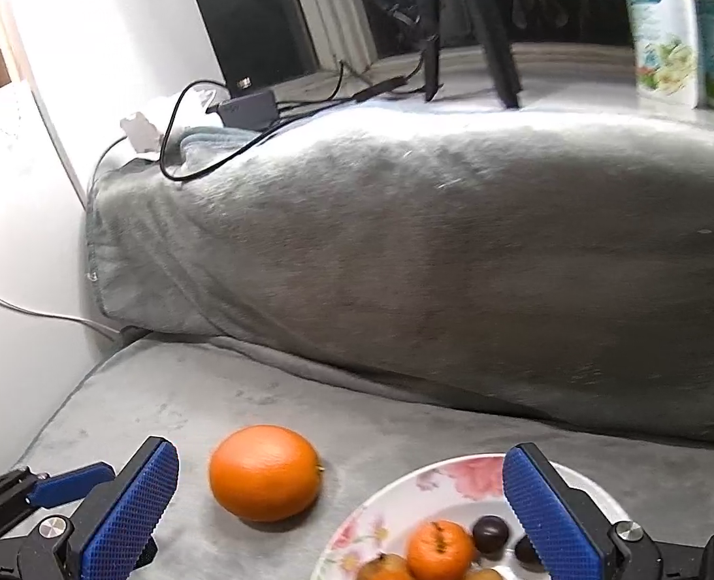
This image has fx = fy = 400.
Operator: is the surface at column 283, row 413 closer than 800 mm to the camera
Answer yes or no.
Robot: yes
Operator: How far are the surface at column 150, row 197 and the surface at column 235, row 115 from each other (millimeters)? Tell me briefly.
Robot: ~113 mm
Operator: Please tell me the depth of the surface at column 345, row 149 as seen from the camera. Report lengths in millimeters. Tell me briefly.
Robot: Estimated at 223 mm.
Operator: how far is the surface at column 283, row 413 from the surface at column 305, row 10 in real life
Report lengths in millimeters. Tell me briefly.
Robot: Estimated: 947 mm.
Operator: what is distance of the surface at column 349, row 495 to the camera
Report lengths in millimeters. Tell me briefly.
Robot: I'd estimate 244 mm.
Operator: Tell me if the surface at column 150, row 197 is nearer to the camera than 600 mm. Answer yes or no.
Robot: yes
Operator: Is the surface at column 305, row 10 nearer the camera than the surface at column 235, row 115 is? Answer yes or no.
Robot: no
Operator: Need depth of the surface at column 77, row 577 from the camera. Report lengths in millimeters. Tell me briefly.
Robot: Its depth is about 48 mm.
